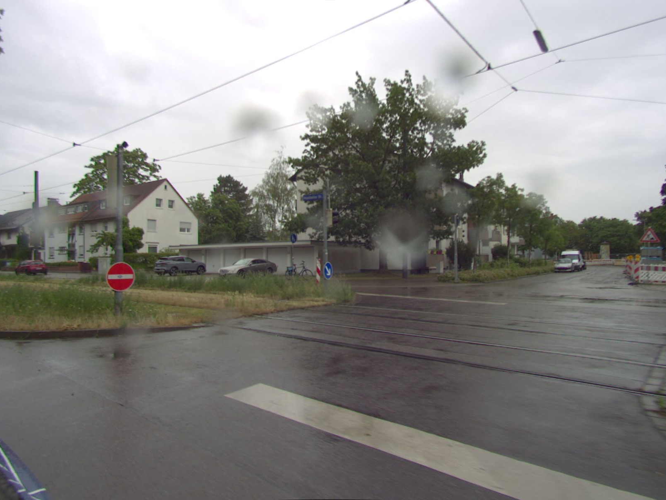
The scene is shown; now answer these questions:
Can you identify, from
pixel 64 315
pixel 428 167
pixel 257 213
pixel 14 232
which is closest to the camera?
pixel 64 315

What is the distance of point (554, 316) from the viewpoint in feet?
31.6

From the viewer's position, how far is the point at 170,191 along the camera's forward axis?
169 ft

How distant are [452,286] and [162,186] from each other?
133 feet

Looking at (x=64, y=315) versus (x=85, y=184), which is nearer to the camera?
(x=64, y=315)

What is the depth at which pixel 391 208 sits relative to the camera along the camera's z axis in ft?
83.4

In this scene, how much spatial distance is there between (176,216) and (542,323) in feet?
163

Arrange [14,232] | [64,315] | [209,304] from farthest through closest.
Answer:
1. [14,232]
2. [209,304]
3. [64,315]

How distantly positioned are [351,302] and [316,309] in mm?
1648

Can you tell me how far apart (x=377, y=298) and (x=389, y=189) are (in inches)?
468

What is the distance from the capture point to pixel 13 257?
213 feet

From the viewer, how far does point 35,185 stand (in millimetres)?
48238

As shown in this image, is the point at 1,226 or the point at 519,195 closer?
the point at 519,195

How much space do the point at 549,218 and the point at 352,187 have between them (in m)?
26.4

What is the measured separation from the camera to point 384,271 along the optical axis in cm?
2989

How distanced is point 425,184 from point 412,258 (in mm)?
6992

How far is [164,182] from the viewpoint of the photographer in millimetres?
50659

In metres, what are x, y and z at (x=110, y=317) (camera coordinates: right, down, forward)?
(-5.15, 1.51, 9.63)

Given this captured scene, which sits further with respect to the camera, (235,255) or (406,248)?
(235,255)

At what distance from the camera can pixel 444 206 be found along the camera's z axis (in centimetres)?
2606

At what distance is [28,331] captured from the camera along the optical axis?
771 centimetres

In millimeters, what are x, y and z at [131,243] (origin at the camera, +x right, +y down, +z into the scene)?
(-20189, -650, 41682)

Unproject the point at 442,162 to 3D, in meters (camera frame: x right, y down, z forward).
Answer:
(6.32, -4.92, 23.96)
